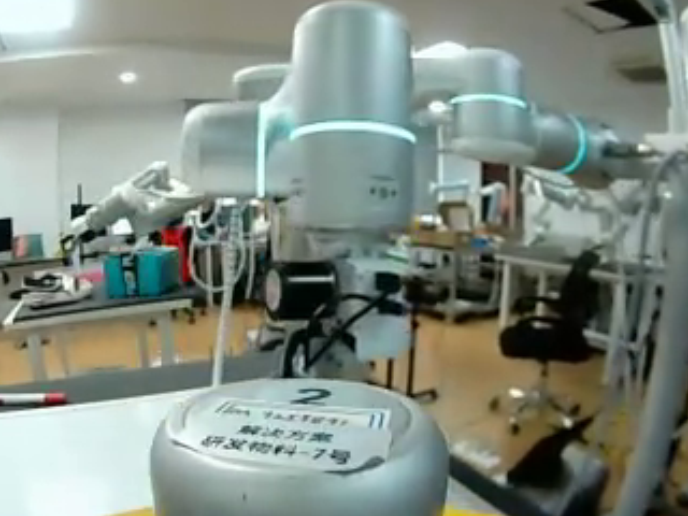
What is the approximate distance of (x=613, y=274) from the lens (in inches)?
103.75

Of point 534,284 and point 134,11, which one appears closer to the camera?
point 134,11

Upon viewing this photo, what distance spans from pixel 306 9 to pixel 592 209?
2.75 metres

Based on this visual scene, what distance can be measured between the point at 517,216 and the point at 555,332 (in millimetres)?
3982

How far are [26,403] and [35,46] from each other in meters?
3.78

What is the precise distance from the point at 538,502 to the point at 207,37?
158.54 inches

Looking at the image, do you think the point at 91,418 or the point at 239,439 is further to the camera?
the point at 91,418

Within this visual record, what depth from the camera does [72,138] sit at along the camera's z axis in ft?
14.06

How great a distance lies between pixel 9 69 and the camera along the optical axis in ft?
9.87

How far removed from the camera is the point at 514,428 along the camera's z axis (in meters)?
2.07

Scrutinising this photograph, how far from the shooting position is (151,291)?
1.57m

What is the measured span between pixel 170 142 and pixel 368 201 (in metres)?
5.14

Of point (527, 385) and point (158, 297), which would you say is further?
point (527, 385)

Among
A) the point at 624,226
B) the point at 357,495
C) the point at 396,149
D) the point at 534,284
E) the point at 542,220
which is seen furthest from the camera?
the point at 534,284

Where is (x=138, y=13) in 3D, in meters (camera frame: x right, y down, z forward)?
(-1.503, -1.928, 2.875)

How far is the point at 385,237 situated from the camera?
34.1 cm

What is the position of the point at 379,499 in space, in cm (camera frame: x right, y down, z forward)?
(0.6, 3.4, 5.8)

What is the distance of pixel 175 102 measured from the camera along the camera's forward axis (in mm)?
4878

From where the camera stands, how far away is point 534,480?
106.8 cm

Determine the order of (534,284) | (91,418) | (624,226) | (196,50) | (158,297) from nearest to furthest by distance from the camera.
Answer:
1. (91,418)
2. (158,297)
3. (624,226)
4. (196,50)
5. (534,284)

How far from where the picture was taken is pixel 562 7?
270.5 cm

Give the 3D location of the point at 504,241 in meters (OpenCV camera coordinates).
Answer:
(1.548, -0.182, 4.228)

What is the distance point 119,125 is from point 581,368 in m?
5.09
